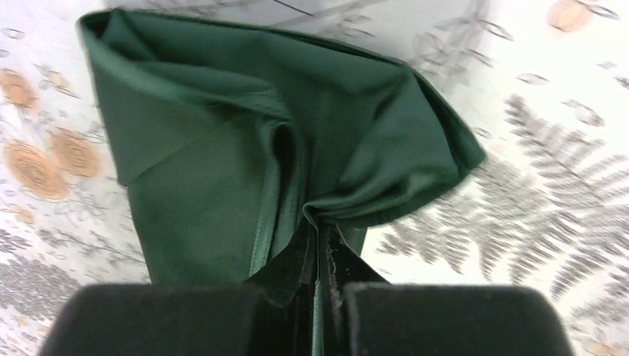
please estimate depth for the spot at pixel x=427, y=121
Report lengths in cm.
12.3 centimetres

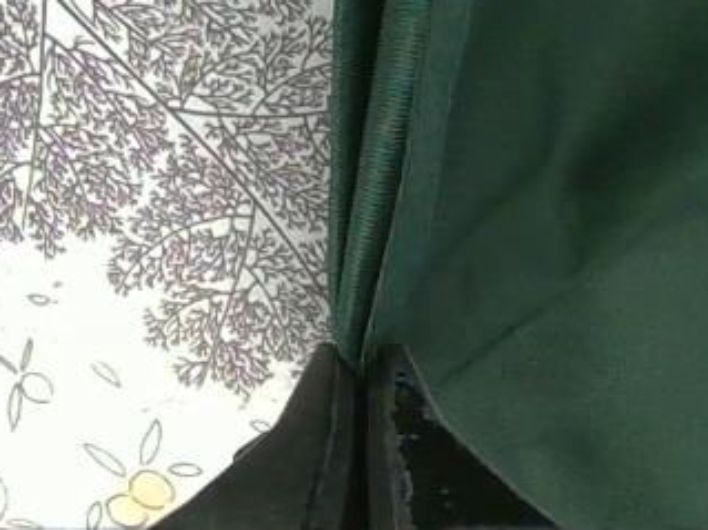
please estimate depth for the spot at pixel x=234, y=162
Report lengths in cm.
17.4 centimetres

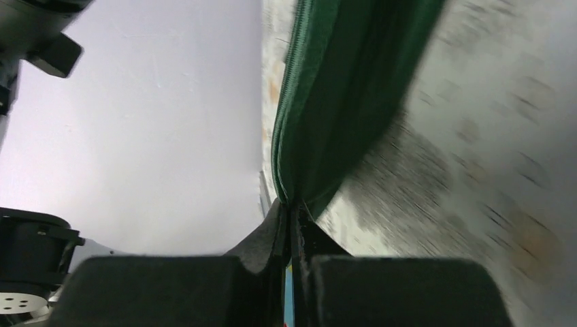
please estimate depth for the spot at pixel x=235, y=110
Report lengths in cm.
65.7 centimetres

